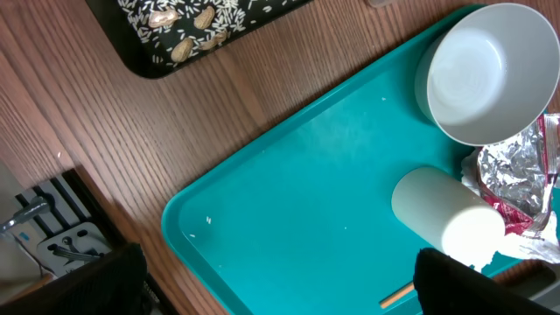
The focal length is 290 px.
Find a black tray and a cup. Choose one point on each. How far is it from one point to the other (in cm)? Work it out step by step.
Black tray: at (146, 57), depth ≈ 26.5 cm
Cup: at (438, 208), depth ≈ 25.6 cm
Gap across the image ≈ 30.4 cm
Depth gap = 26.5 - 25.6 = 0.9 cm
Total distance = sqrt(gap across the image^2 + depth gap^2) = sqrt(30.4^2 + 0.9^2) = 30.4 cm
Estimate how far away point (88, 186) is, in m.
0.30
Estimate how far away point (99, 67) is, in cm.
27.0
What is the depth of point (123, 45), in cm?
24.0
